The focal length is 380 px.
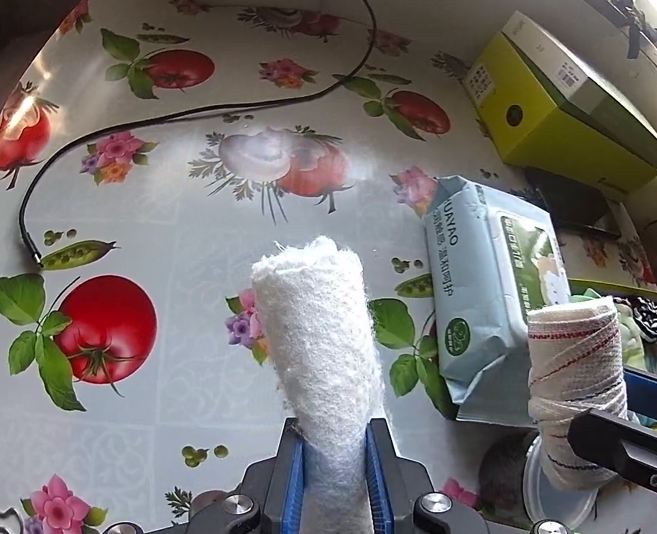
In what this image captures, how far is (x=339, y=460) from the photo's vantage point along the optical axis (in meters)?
0.100

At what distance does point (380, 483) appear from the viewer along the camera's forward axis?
81mm

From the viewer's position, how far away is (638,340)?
27.2 centimetres

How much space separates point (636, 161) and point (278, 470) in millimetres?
539

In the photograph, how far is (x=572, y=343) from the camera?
11.3cm

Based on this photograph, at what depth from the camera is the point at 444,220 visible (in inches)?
10.31

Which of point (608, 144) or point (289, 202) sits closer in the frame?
point (289, 202)

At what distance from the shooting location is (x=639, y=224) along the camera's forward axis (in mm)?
466

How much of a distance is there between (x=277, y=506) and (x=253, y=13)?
0.486 m

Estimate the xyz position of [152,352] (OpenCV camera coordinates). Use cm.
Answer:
(-10.2, 4.6, 20.1)

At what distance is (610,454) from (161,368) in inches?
8.66

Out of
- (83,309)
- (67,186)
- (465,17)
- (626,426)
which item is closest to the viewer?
(626,426)

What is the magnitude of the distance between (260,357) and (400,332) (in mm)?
95

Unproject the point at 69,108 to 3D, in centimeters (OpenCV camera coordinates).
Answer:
(-21.4, -14.5, 24.9)

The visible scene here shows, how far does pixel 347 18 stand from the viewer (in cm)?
41.0

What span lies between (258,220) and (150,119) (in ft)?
0.443

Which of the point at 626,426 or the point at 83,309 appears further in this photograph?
the point at 83,309

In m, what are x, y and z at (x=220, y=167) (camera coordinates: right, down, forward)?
(-0.079, -0.076, 0.270)

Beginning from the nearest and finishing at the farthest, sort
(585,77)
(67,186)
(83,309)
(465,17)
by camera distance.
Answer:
(83,309), (67,186), (585,77), (465,17)

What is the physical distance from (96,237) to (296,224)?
138 millimetres

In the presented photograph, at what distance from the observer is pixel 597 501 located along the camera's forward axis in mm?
234

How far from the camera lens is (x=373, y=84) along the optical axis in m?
0.375

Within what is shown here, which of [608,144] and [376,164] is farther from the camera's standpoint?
[608,144]
